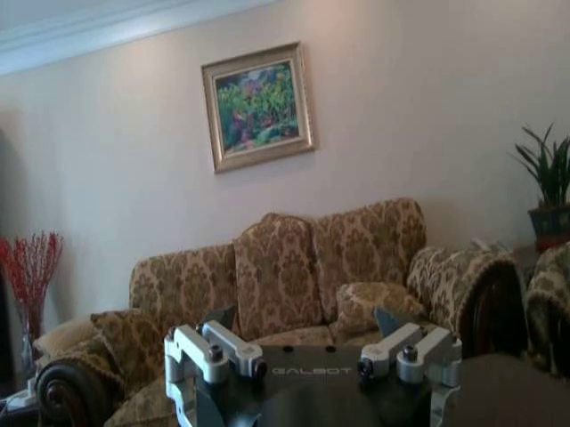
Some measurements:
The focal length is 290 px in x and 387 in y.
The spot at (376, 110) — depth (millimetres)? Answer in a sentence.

In camera coordinates, the spot at (376, 110) has a depth of 2211 millimetres.

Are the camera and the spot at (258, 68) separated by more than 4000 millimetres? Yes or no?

no

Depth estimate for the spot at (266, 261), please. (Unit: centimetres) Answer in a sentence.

The distance between the lens and the spot at (266, 261) is 191.1 centimetres.

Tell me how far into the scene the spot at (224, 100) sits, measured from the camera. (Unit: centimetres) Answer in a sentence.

The range from the camera to the spot at (224, 100) is 224.1 centimetres.

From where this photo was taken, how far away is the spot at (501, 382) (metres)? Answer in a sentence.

Relative to the camera, the spot at (501, 382) sits at a depth of 0.750 metres.

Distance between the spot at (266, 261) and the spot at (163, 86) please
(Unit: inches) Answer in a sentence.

The vector from the spot at (266, 261) to the spot at (163, 86) has a length of 53.4 inches.

